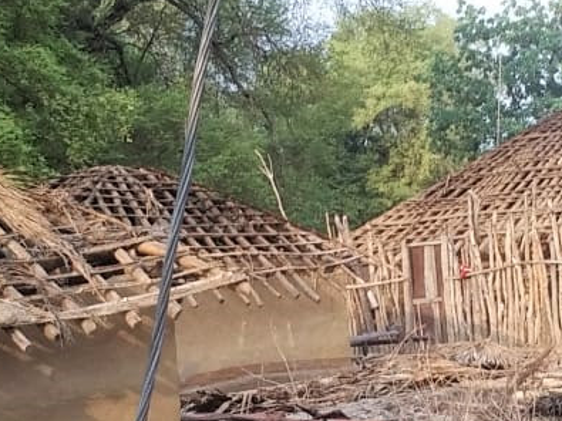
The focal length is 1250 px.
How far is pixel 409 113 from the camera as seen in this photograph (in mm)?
35549

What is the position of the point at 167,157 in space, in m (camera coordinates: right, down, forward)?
(-2.17, -1.01, 24.38)

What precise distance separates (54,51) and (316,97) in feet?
32.1

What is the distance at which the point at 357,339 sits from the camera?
2065 centimetres

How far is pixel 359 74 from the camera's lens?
35.9 m

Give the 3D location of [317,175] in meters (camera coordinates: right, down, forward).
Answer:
(0.95, -0.86, 31.64)

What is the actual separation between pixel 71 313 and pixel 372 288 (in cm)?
1433

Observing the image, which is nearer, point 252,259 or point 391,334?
point 252,259

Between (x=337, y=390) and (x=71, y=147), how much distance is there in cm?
615

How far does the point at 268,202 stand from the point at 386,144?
9.26 m

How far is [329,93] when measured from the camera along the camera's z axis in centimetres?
3140

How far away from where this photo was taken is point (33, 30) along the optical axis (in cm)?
1974

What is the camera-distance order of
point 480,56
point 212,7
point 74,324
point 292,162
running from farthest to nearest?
1. point 480,56
2. point 292,162
3. point 74,324
4. point 212,7

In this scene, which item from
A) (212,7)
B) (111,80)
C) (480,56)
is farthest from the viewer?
(480,56)

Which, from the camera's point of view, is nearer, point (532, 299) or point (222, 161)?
point (532, 299)

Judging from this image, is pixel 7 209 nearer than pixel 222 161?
Yes

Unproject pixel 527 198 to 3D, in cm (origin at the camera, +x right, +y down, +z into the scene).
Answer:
(436, -21, 2202)

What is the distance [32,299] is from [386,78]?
28281 millimetres

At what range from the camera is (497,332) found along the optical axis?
1987 centimetres

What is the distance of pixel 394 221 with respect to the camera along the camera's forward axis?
2325 centimetres

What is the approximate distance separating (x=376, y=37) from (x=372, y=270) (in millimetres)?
12866

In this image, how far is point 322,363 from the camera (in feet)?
59.4

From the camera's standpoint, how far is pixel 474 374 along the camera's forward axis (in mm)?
14490
